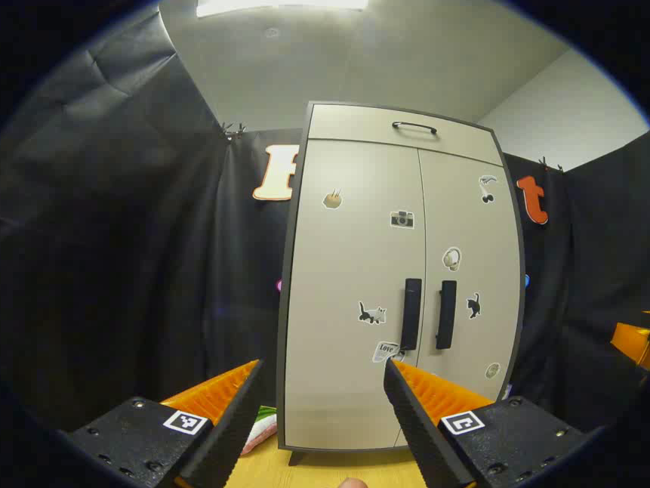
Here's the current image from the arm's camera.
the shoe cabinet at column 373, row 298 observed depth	41.9 cm
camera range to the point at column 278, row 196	88.6 cm
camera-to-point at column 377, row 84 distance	174.5 cm
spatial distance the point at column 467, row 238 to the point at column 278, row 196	67.6 cm
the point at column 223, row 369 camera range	77.1 cm
